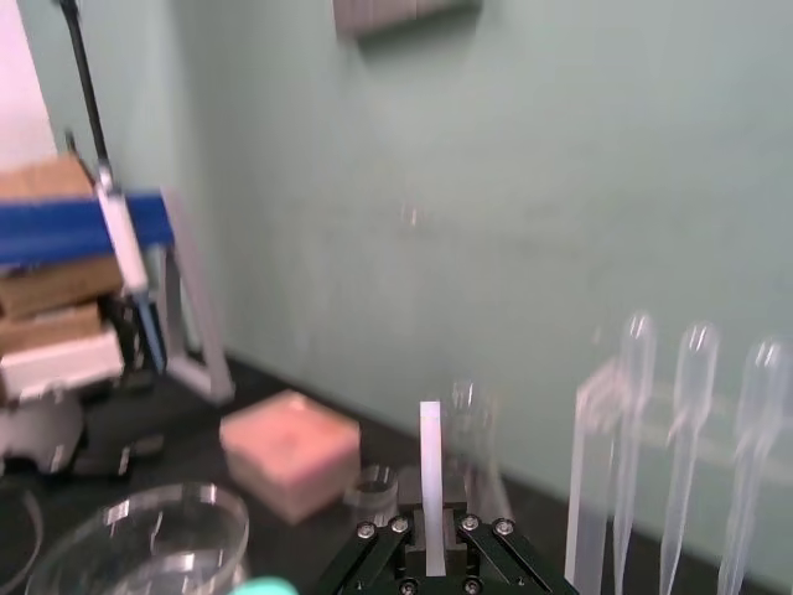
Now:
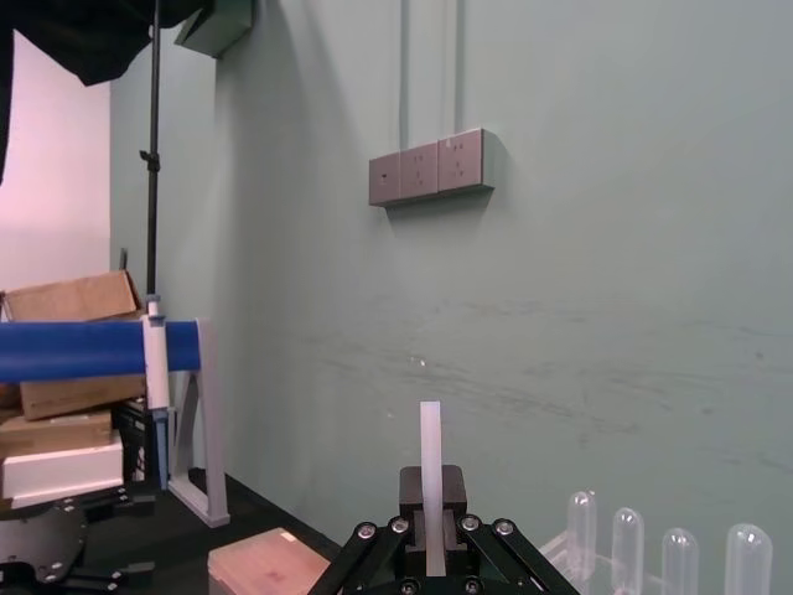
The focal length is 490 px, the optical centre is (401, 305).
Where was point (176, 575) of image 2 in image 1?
[192, 448]
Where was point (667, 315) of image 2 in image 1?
[687, 132]
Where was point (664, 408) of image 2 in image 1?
[678, 236]
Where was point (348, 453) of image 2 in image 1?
[345, 317]
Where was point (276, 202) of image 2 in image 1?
[227, 50]
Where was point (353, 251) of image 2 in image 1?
[324, 98]
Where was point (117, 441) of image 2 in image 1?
[109, 331]
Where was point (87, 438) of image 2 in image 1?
[78, 331]
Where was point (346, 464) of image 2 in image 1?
[344, 328]
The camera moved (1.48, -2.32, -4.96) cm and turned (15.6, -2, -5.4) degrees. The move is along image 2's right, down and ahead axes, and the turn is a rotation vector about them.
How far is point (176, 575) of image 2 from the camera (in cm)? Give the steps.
Match in image 1: (192, 448)
Lens distortion: small
Corrected for the turn = (192, 448) rotated by (-15.6, 2, 5.4) degrees = (167, 582)
Disparity in x = 167 - 176 = -9 px, too small to triangulate
Depth ~ 54.1 cm
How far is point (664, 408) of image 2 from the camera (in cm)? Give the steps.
Match in image 1: (678, 236)
Lens distortion: small
Corrected for the turn = (678, 236) rotated by (-15.6, 2, 5.4) degrees = (702, 398)
Disparity in x = 702 - 664 = 38 px
Pixels from centre = 702 - 401 = 301 px
Depth = (focal length * move right - pixels from centre * move ahead) / disparity = (490 * 1.48 - 301 * (-4.96)) / 38 = (725.2 - (-1492.96)) / 38 = 2218.16 / 38 = 58.4 cm
